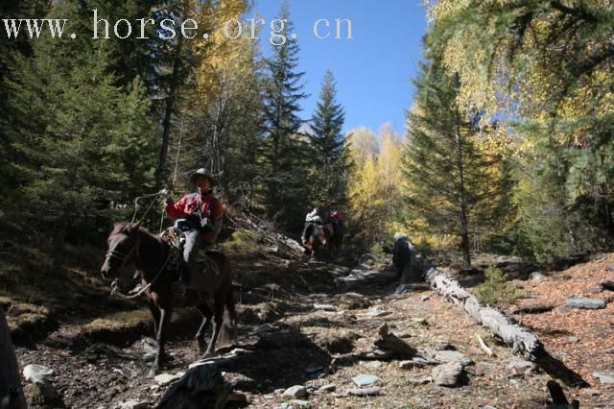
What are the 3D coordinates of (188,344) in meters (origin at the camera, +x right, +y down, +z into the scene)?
(-2.24, 2.64, 7.70)

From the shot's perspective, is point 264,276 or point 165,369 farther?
point 264,276

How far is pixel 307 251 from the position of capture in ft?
57.0

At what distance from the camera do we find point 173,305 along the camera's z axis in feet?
21.7

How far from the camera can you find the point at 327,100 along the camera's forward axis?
30.8 meters

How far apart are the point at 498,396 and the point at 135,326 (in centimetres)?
604

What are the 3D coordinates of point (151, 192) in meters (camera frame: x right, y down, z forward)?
(-4.16, -0.32, 10.89)

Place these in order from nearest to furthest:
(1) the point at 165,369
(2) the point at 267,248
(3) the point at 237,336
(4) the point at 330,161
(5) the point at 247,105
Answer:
(1) the point at 165,369, (3) the point at 237,336, (2) the point at 267,248, (5) the point at 247,105, (4) the point at 330,161

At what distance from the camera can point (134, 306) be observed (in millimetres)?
8625

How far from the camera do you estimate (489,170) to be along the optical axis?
23.1m

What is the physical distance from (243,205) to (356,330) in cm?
902

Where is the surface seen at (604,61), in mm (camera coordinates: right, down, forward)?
(2296, -1098, 3145)

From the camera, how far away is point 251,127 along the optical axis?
23.2 metres

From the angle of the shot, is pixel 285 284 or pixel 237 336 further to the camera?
pixel 285 284

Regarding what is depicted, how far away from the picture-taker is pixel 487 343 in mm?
7152

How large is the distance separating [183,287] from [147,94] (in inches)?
377

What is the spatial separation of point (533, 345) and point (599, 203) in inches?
322

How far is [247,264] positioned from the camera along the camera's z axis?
14109mm

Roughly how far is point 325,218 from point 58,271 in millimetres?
10965

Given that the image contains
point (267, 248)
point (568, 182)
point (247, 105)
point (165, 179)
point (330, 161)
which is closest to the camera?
point (568, 182)

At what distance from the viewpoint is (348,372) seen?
5.86 metres

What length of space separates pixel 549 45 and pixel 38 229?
1049 centimetres

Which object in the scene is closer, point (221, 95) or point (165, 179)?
point (165, 179)
